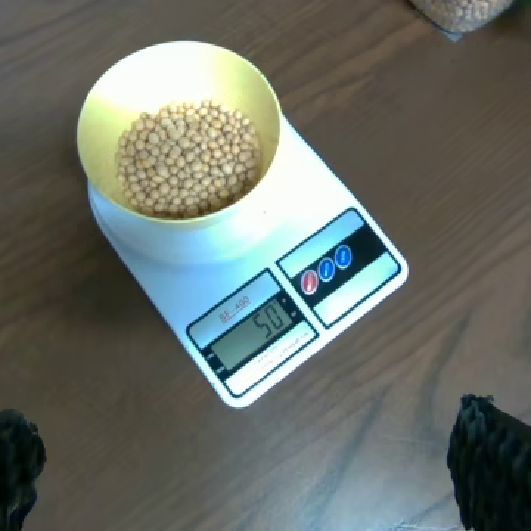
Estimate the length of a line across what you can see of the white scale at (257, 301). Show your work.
Actual size: about 15.1 cm
Edge pixels: (157, 304), (332, 172)
Size in pixels = sqrt((332 - 157)^2 + (304 - 172)^2) = 219 px
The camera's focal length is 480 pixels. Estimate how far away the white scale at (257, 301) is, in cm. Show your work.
Depth = focal length * actual size / size in pixels = 480 * 15.1 / 219 = 33.1 cm
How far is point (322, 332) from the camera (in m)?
0.310
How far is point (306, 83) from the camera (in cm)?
38.3
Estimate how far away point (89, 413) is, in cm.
31.0
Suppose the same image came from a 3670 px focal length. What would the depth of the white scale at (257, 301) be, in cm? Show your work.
Depth = focal length * actual size / size in pixels = 3670 * 15.1 / 219 = 253.0 cm
